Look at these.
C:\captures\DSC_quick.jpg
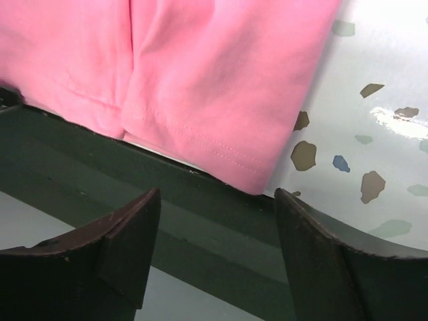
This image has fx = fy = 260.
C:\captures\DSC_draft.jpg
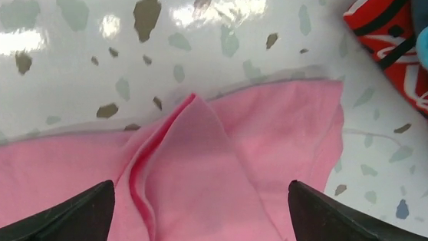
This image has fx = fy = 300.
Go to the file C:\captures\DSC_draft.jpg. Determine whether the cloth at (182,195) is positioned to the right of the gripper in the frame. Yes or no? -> No.
